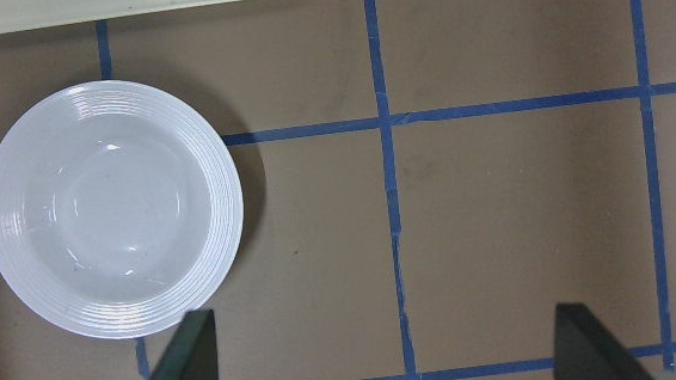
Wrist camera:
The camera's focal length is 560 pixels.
Are my fingertips within 20 centimeters of the plate at [114, 195]?
no
